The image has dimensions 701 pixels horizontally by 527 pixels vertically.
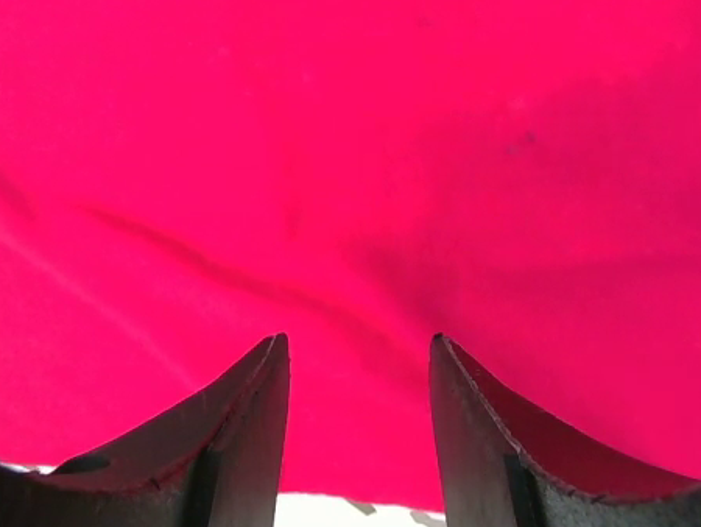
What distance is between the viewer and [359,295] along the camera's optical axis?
23.2cm

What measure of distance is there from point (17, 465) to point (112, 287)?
0.445 ft

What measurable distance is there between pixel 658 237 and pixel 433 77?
89mm

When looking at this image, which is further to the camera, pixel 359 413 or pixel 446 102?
pixel 359 413

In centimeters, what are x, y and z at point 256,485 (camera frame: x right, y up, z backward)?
(-1.6, -3.8, -10.4)

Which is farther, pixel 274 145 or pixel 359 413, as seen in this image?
pixel 359 413

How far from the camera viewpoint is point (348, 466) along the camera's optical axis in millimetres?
257

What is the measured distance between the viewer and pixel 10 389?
30.7cm

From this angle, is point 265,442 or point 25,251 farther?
point 25,251

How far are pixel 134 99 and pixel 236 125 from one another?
0.043 meters

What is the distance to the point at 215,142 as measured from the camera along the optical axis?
23.1 cm

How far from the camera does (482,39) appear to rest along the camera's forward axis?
193 millimetres

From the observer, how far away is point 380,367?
0.238 meters

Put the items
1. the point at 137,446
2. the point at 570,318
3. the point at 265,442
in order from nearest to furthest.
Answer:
1. the point at 137,446
2. the point at 265,442
3. the point at 570,318

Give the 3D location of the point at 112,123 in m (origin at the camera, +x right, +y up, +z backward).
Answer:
(-0.093, 0.055, -0.242)

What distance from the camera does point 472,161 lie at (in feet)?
0.673

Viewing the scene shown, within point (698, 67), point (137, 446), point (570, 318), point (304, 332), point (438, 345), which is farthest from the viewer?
point (304, 332)

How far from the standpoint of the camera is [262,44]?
0.215m

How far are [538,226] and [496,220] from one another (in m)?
0.014

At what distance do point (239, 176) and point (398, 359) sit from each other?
92mm

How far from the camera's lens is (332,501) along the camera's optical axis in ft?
0.871

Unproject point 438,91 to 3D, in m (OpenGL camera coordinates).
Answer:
(0.029, 0.057, -0.202)

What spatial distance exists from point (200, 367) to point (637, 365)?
172 mm
